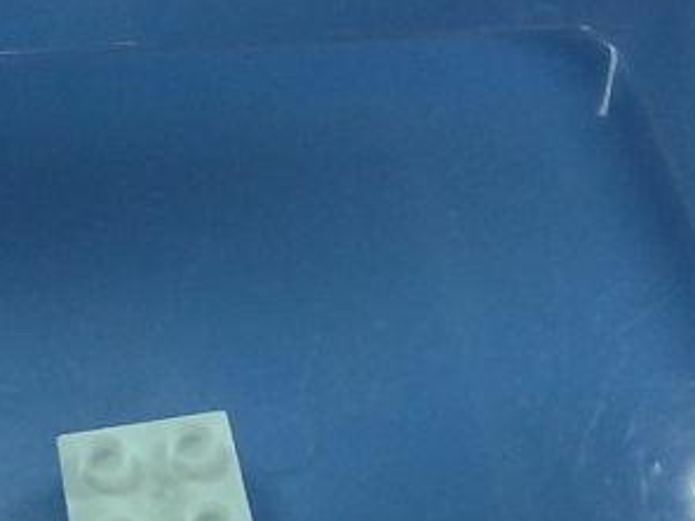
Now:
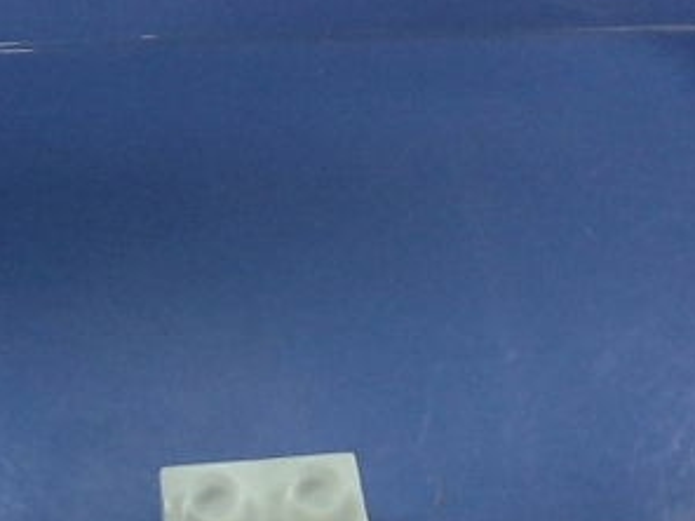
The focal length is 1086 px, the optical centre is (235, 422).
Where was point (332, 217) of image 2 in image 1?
[223, 206]
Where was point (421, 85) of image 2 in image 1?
[307, 85]
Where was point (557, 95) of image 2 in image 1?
[430, 91]
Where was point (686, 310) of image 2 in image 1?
[538, 282]
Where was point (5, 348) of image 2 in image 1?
out of view
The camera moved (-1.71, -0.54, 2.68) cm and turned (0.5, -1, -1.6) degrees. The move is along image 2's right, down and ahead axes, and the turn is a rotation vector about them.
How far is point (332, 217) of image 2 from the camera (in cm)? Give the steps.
Same point in image 1: (223, 206)
Lens distortion: small
With the camera's turn undone = (223, 206) rotated by (-0.5, 1, 1.6) degrees = (248, 216)
Shift in x = 248 - 332 = -84 px
Pixels from centre = 248 - 235 = 13 px
Depth = (focal length · move right - pixels from centre · move ahead) / shift = (1086 · (-1.71) - 13 · 2.68) / (-84) = (-1857.06 - 34.84) / (-84) = -1891.9 / (-84) = 22.5 cm
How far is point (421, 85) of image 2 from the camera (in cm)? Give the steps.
Same point in image 1: (307, 85)
Lens distortion: small
With the camera's turn undone = (307, 85) rotated by (-0.5, 1, 1.6) degrees = (335, 97)
Shift in x = 335 - 421 = -86 px
Pixels from centre = 335 - 235 = 100 px
Depth = (focal length · move right - pixels from centre · move ahead) / shift = (1086 · (-1.71) - 100 · 2.68) / (-86) = (-1857.06 - 268) / (-86) = -2125.06 / (-86) = 24.7 cm
